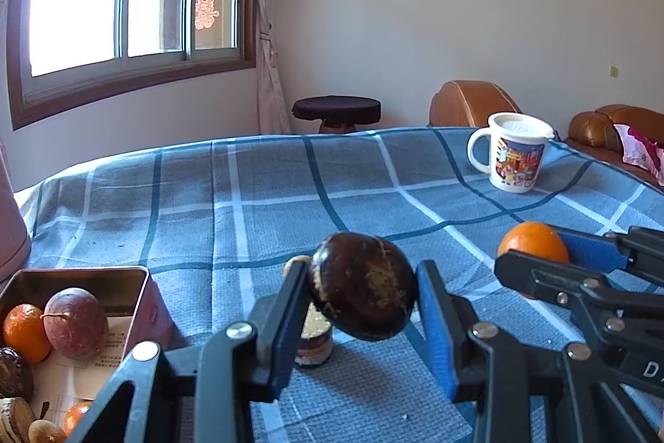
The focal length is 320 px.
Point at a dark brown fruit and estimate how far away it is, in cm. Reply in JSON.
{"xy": [361, 291], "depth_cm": 10.3}
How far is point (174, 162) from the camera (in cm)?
37.0
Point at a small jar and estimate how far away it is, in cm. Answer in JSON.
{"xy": [313, 347], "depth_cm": 17.2}
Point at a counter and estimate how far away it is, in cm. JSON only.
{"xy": [244, 207], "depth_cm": 35.1}
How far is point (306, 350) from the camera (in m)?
0.172
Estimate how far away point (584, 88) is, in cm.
216.2
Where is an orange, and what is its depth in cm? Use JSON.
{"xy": [533, 246], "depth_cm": 13.7}
